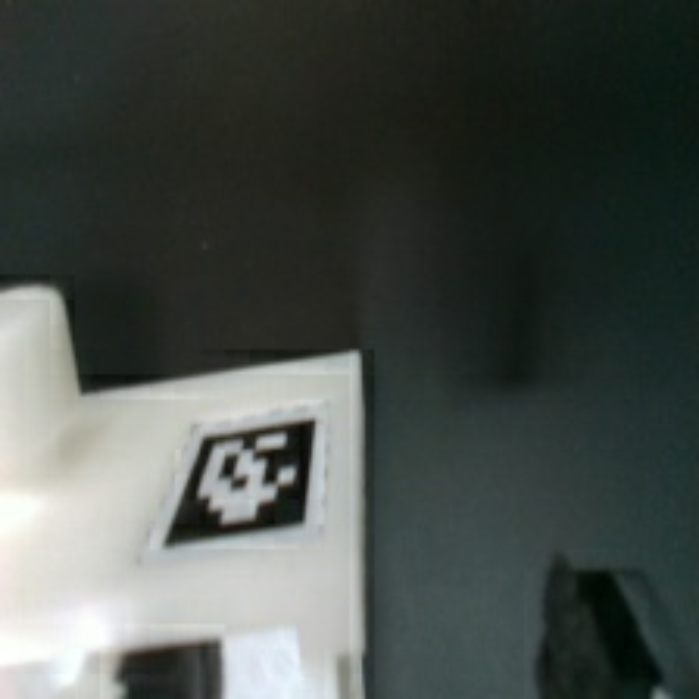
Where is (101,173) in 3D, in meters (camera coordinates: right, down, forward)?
(-0.049, -0.019, 0.096)

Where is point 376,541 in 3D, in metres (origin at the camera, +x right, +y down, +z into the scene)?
(0.005, 0.025, 0.111)

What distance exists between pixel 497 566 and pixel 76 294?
0.316 ft

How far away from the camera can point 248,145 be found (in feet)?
0.312

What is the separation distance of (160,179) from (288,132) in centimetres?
2.6

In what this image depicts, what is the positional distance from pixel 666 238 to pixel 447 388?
4.6cm

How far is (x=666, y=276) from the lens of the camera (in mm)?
100

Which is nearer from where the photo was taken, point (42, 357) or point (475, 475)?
point (42, 357)

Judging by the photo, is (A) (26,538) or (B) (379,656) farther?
(B) (379,656)

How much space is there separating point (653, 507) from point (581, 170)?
0.047 meters

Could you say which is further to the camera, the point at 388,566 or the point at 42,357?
the point at 388,566

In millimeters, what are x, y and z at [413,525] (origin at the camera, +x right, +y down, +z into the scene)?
(13, 23, 111)

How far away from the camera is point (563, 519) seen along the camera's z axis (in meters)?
0.110

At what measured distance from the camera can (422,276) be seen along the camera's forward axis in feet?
0.327

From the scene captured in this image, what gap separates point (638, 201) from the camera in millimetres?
97

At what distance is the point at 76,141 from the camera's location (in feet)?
0.311

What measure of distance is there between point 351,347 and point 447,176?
2.8 centimetres

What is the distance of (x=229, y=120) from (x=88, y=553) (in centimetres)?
4.9

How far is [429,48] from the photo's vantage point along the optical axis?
0.090 metres

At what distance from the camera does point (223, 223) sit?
9.8 cm

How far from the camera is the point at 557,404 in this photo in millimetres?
105
